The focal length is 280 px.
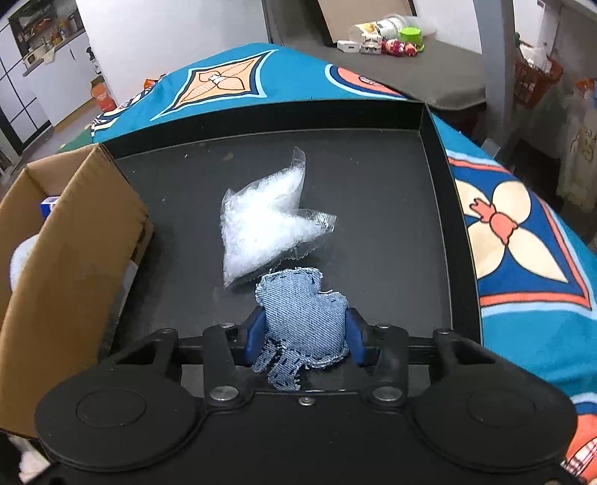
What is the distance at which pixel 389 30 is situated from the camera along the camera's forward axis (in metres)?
0.48

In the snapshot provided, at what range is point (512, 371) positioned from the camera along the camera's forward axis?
5.4 centimetres

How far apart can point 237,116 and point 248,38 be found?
1.43 metres

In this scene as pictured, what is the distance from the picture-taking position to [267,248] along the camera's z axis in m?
0.16

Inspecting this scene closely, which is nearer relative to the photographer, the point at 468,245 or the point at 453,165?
the point at 468,245

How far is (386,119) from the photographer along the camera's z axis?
238 mm

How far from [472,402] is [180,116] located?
42.5 cm

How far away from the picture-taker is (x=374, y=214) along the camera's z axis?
7.81 inches

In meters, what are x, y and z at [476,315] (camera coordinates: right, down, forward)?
(0.090, 0.037, 0.124)

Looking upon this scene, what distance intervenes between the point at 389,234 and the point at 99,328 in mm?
210

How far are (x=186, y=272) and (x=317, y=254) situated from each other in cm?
9.7

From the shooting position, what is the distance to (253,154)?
0.25 metres

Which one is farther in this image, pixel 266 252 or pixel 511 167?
pixel 511 167

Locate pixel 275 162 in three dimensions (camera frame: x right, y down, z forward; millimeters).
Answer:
(-28, -74, 241)

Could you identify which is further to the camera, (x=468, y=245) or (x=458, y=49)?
(x=458, y=49)

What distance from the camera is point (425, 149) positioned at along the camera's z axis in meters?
0.22

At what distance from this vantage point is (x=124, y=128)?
1.161 feet
